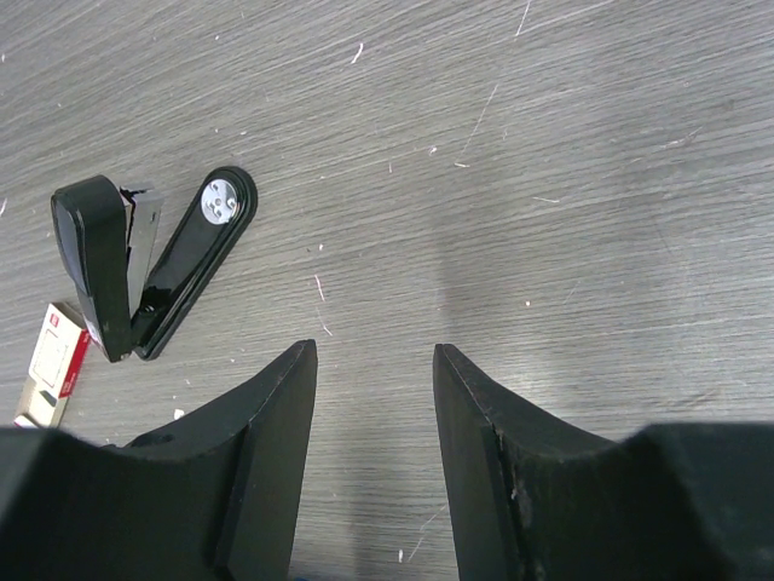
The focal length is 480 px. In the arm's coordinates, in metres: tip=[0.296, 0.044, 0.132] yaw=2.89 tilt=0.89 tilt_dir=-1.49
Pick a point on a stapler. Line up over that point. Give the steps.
Stapler: at (105, 224)
Going straight down, the gripper lands at: (459, 318)
Offset right in the image ≈ -0.152 m
Offset up in the image ≈ 0.050 m
Image right, in the arm's axes = (cos(yaw), sin(yaw)) = (cos(2.89), sin(2.89)) = (-0.969, 0.249)
Image up, in the arm's axes = (-sin(yaw), cos(yaw)) = (-0.249, -0.969)
Move = offset right * image right + offset up * image up = -0.152 * (-0.969, 0.249) + 0.050 * (-0.249, -0.969) = (0.135, -0.086) m
Target = tip + move = (0.296, 0.044) + (0.135, -0.086) = (0.431, -0.042) m
Distance to move = sqrt(0.135^2 + (-0.086)^2) = 0.160 m
Lined up before the move (within 0.02 m)? 0.160 >= 0.02, so no
